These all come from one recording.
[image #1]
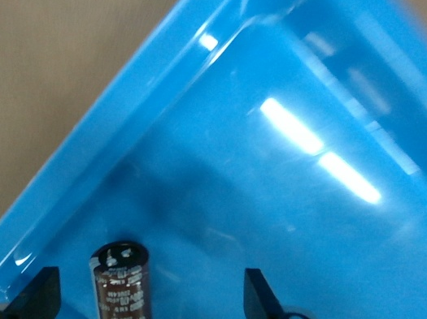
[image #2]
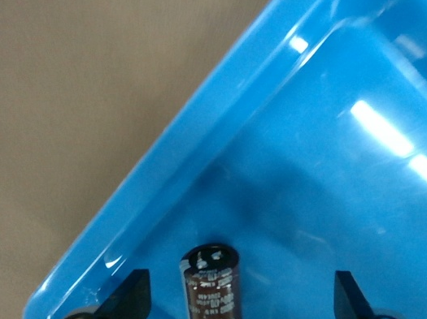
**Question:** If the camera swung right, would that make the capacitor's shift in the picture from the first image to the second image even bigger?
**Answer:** no

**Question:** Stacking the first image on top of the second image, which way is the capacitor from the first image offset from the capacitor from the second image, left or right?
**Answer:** left

